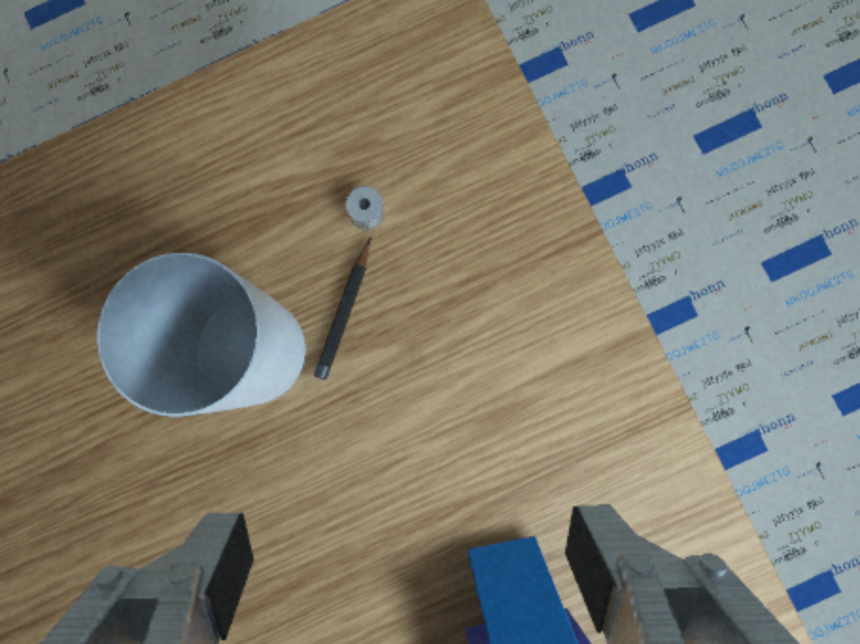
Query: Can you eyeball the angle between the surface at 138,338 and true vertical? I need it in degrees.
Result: 1
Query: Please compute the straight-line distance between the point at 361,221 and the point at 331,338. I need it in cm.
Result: 7.7
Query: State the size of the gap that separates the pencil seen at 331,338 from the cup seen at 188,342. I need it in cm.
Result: 1.0
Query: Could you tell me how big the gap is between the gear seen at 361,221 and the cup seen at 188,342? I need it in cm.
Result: 7.1
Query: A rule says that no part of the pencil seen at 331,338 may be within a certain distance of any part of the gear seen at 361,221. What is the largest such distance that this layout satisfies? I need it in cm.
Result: 0.5
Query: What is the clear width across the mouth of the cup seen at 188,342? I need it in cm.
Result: 7.3
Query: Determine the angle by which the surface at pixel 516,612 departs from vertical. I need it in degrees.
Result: 38
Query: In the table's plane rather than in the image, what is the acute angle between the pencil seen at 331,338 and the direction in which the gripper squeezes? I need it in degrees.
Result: 69
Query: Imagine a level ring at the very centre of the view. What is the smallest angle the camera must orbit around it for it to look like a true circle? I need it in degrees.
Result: 9
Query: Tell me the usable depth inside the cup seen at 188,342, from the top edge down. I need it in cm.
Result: 9.0
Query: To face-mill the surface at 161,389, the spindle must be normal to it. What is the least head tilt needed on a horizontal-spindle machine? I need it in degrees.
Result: 1
